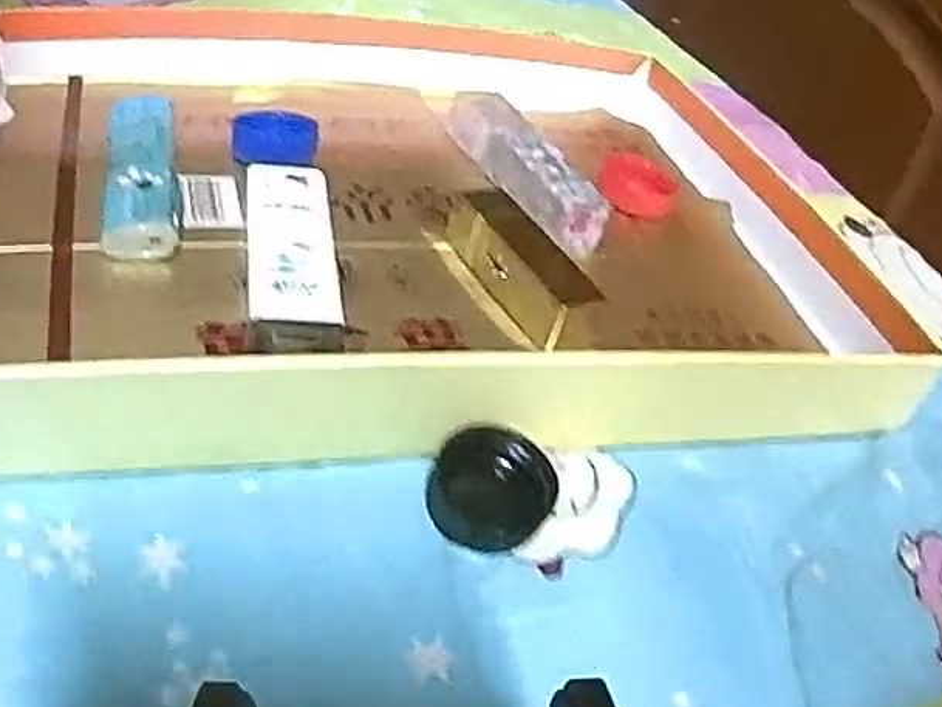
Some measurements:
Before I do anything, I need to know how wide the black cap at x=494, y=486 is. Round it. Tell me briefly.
Around 0.03 m across.
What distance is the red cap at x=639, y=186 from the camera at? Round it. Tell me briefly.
Roughly 0.34 m from the viewpoint.
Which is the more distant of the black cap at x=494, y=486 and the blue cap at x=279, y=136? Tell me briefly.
Looks like the blue cap.
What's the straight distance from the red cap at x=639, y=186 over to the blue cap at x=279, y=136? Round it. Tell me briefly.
Estimated: 0.14 m.
